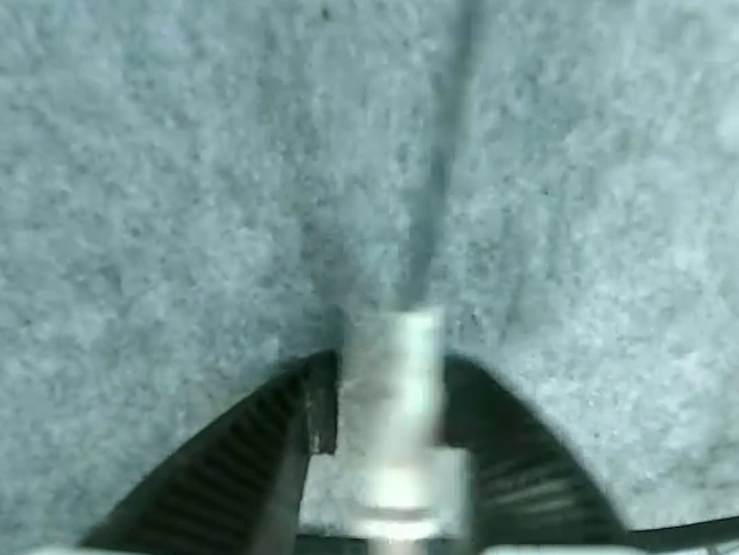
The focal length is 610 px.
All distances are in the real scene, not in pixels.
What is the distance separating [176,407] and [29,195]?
0.04 m

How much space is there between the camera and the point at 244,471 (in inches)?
3.71

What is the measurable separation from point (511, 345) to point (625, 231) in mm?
31

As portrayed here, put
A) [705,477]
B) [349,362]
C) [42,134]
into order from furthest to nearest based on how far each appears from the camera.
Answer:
[705,477], [349,362], [42,134]

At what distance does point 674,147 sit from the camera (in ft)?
0.37

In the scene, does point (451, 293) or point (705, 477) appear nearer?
point (451, 293)

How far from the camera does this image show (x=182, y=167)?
100 millimetres

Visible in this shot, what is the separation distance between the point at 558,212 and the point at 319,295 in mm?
47

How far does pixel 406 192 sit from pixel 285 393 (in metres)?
0.04

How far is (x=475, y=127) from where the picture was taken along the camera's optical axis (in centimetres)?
10.6

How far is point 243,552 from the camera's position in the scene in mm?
83

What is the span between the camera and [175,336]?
0.11 meters

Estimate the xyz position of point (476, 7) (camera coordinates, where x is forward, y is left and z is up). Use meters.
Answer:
(0.100, -0.018, 0.044)

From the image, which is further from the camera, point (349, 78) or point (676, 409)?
point (676, 409)

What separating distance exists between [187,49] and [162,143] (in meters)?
0.01

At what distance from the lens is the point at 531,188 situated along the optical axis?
11.1 cm

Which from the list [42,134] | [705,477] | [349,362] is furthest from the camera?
[705,477]

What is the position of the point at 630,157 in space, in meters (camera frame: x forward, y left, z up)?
(0.112, -0.048, 0.022)

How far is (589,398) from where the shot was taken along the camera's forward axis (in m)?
0.13

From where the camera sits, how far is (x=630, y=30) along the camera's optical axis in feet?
0.35

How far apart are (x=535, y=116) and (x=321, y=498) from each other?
0.08 meters

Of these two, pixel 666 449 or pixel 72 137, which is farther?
pixel 666 449

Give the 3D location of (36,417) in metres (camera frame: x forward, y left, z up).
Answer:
(0.108, 0.057, -0.024)
